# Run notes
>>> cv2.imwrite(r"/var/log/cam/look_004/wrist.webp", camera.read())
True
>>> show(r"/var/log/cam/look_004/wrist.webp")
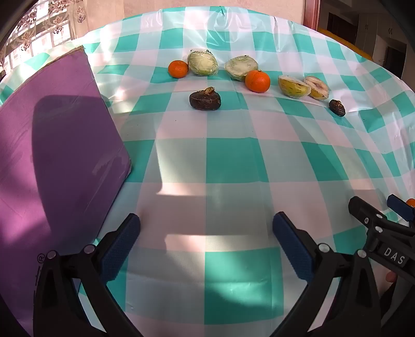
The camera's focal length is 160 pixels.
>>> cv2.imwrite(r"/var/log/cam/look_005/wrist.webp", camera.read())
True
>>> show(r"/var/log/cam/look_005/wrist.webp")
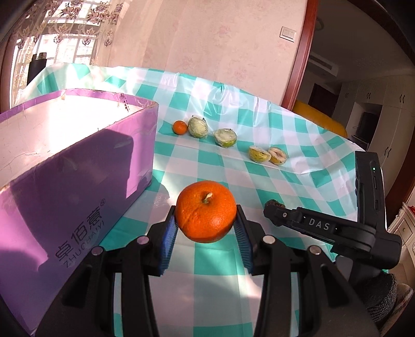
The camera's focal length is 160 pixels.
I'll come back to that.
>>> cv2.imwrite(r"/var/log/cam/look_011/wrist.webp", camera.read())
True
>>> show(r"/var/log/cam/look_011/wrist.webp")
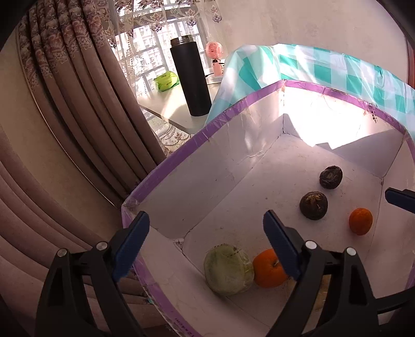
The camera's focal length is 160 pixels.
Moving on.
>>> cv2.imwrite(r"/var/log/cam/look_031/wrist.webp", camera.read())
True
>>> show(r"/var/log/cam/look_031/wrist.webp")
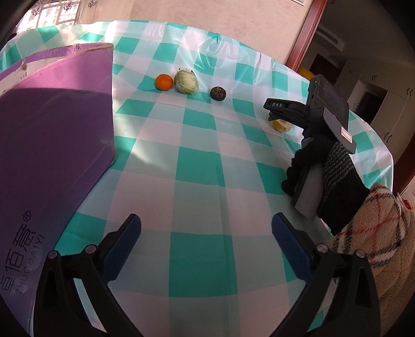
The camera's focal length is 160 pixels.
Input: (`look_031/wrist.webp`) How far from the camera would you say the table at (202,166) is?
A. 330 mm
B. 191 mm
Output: B.
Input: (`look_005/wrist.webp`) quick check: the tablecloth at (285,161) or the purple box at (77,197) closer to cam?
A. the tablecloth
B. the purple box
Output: B.
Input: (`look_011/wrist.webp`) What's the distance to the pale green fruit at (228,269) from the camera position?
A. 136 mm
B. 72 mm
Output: A.
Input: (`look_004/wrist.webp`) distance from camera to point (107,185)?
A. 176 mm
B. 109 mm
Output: B.
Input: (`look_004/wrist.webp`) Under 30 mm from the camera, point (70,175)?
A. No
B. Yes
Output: A.
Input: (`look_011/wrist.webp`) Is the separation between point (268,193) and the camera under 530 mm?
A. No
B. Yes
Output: B.
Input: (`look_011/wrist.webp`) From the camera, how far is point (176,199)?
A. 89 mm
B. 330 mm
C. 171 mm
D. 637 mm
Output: C.
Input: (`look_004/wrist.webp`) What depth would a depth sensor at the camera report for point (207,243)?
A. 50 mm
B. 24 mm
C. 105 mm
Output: C.
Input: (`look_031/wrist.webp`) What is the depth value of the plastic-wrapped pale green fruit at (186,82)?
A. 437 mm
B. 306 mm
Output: B.
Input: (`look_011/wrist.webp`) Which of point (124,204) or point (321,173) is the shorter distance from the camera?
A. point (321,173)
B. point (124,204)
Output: B.
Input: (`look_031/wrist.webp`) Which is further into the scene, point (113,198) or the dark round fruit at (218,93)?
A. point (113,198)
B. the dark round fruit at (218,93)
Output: B.
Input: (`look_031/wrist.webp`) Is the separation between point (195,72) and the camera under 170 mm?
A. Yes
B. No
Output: B.
